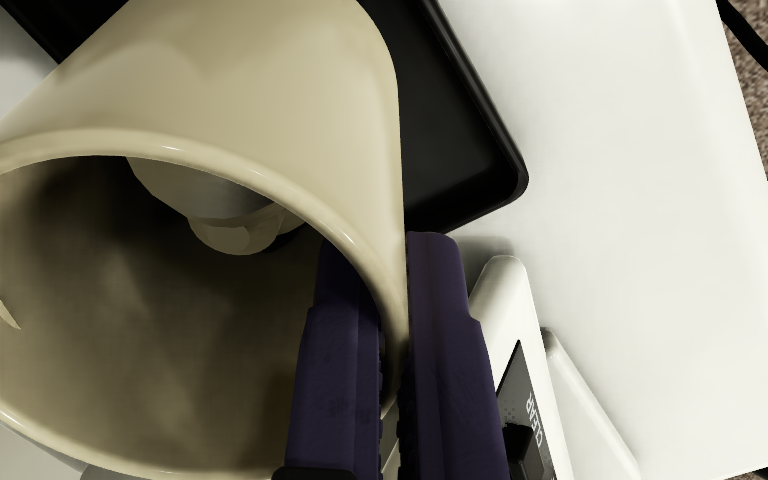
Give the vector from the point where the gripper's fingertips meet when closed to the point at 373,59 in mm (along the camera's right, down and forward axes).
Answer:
(-3, -44, 16)

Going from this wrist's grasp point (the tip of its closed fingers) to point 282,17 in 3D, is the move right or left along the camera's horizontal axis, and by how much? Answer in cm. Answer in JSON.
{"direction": "left", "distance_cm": 2.0}

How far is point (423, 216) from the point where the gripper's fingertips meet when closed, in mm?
105

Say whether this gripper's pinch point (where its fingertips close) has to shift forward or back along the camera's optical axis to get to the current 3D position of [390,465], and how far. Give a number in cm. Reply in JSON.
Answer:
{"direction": "forward", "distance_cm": 6.0}

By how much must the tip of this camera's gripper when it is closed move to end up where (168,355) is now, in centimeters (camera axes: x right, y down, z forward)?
(-5.0, 2.2, 1.8)

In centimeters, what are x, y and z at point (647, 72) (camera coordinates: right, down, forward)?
(8.4, -5.3, 20.9)

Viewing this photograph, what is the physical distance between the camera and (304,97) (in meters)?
0.11

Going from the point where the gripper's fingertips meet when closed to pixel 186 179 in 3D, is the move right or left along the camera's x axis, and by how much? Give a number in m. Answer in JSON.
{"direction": "left", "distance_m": 0.040}

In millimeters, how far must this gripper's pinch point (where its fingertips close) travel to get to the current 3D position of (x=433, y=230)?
97

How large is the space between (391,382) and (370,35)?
0.278ft

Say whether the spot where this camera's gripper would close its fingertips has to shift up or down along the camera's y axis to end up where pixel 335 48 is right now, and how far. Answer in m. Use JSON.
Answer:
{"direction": "up", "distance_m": 0.042}

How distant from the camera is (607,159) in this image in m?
0.23

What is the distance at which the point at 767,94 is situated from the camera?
1331 millimetres

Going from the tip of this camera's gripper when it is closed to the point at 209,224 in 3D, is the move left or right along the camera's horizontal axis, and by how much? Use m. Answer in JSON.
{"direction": "left", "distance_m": 0.040}

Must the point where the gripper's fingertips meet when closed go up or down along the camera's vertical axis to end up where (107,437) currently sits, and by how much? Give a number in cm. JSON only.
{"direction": "down", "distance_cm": 3.5}

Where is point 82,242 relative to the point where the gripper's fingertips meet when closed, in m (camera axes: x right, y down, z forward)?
(-0.069, -0.004, 0.017)

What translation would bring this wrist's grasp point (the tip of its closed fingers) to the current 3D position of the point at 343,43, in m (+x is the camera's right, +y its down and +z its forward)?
(-0.009, -0.044, 0.004)

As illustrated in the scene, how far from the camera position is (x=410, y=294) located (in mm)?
111

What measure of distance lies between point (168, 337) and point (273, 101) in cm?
7.6

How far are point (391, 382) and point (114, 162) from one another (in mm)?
99
